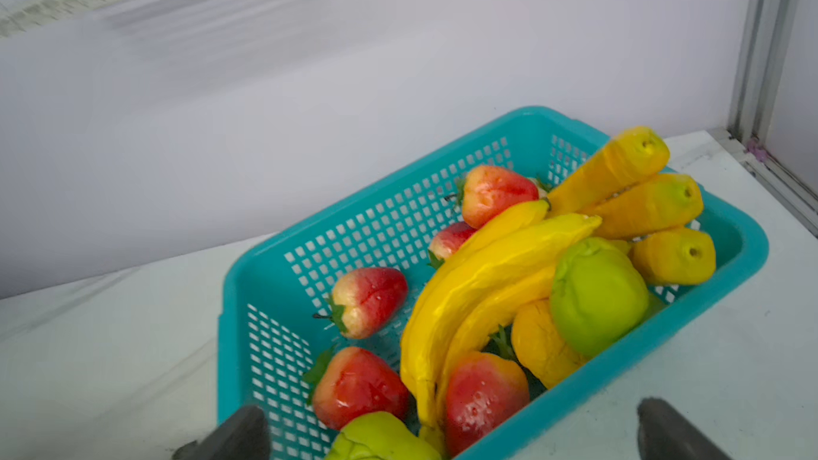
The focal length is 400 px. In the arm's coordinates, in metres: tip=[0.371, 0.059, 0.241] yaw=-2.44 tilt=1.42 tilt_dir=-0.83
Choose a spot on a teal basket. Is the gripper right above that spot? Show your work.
Teal basket: at (377, 207)
Spot straight below the gripper: below the image
Offset right in the image ≈ -0.101 m
Offset up in the image ≈ 0.268 m
Image right, in the arm's axes = (cos(yaw), sin(yaw)) = (cos(-2.44), sin(-2.44)) = (-0.764, -0.645)
Image up, in the arm's axes = (-sin(yaw), cos(yaw)) = (0.645, -0.764)
Move = offset right × image right + offset up × image up = -0.101 × (-0.764, -0.645) + 0.268 × (0.645, -0.764) = (0.250, -0.140) m
Target = tip + move = (0.371, 0.059) + (0.250, -0.140) = (0.621, -0.081) m
Distance to move = √(0.250² + (-0.140)²) = 0.287 m
Lined up (within 0.02 m)? 0.287 ≥ 0.02, so no
